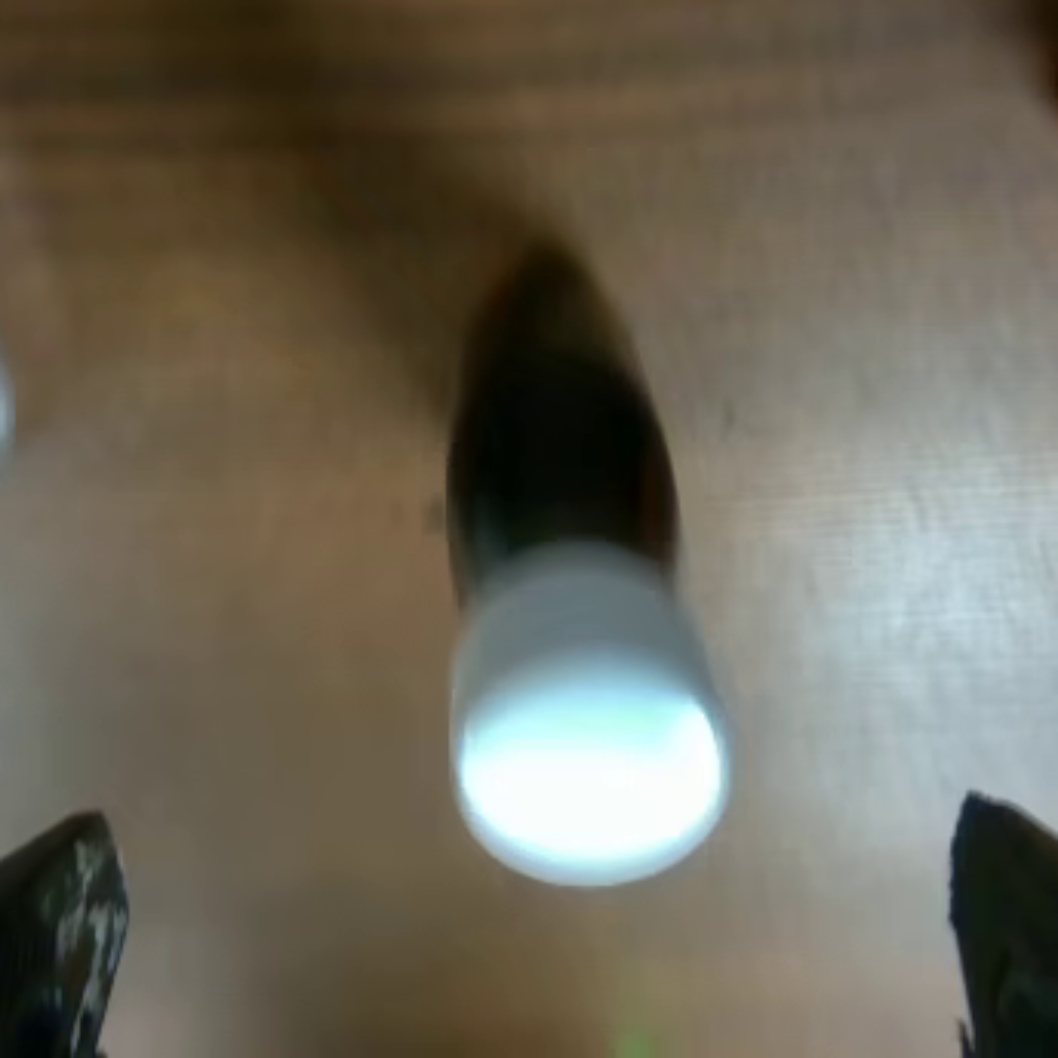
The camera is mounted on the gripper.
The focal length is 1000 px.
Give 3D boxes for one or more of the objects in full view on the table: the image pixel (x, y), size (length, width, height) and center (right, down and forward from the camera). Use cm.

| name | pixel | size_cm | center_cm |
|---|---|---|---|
| black bottle with white cap | [592, 745] | [3.8, 3.0, 11.2] | [0.5, -0.6, 14.9] |

